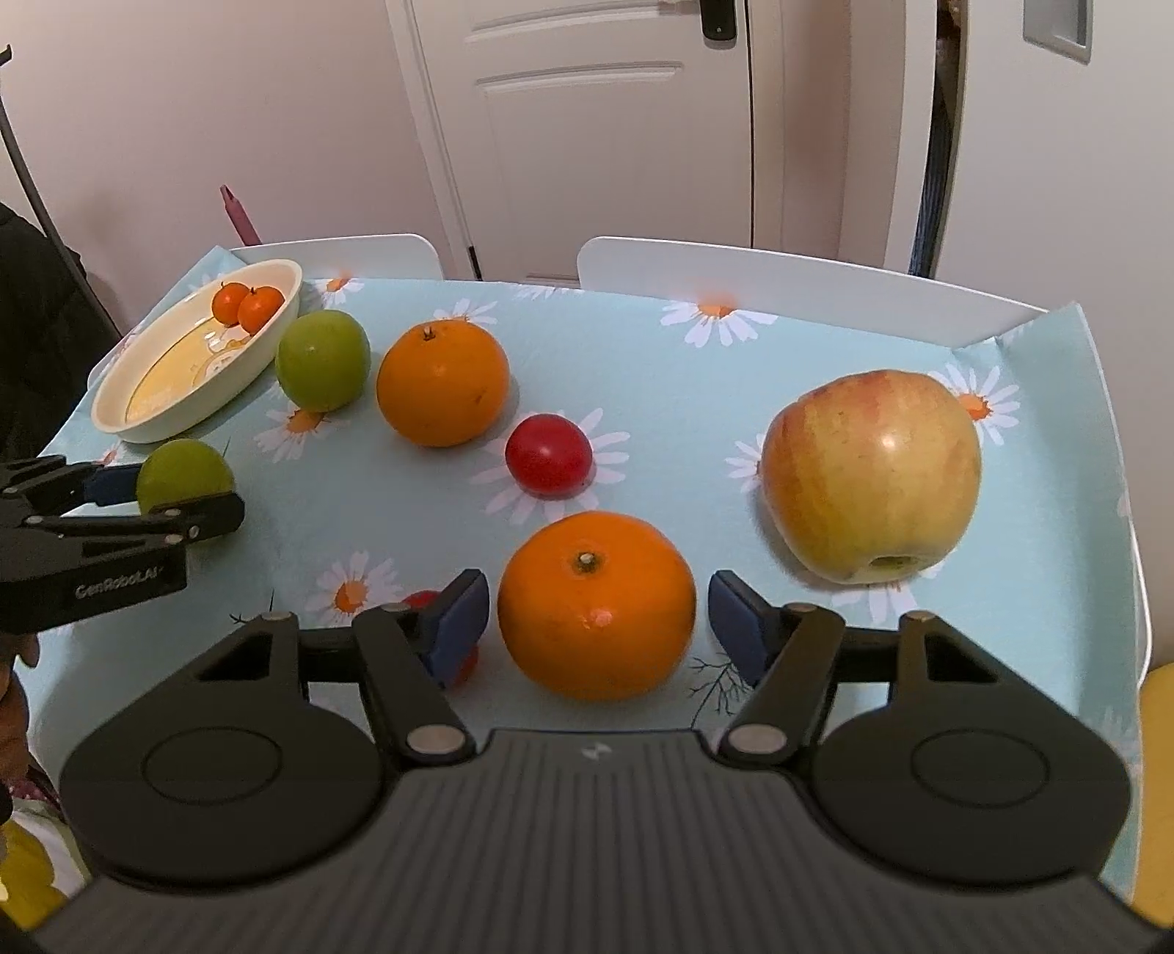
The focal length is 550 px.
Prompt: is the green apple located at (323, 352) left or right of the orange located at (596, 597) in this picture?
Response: Left.

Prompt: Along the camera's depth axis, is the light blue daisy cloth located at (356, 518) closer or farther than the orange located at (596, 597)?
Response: Farther.

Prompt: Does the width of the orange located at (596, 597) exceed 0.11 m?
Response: No.

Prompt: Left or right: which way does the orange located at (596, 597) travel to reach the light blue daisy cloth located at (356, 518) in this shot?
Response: Left.

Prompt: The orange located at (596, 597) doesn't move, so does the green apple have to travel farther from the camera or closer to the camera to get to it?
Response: Closer.

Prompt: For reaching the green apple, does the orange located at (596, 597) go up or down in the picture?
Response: Up.

